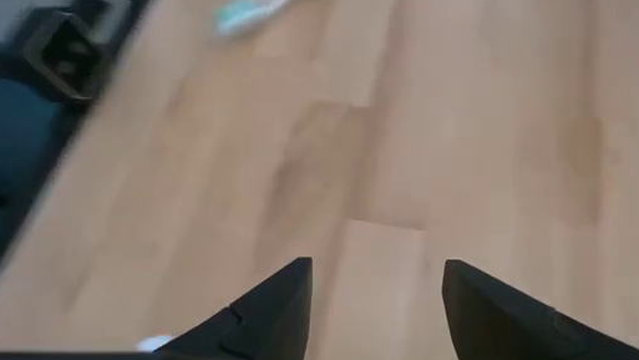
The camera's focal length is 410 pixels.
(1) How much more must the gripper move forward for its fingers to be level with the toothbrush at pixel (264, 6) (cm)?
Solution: 23.7 cm from the fingertips.
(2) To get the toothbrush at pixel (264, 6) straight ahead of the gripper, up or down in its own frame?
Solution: The gripper should go up.
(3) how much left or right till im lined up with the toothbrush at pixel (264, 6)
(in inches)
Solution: That's 2.9 in to the left.
